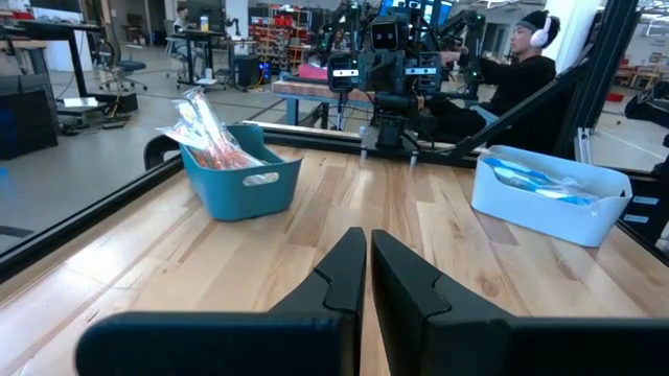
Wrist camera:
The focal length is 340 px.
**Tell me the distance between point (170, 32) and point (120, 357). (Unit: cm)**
About 566.3 centimetres

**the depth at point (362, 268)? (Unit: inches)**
About 3.0 inches

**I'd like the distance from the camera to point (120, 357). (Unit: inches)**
About 1.4 inches

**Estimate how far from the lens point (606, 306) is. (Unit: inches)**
About 14.2 inches

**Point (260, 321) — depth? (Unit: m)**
About 0.035 metres

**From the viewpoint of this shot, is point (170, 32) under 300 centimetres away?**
No

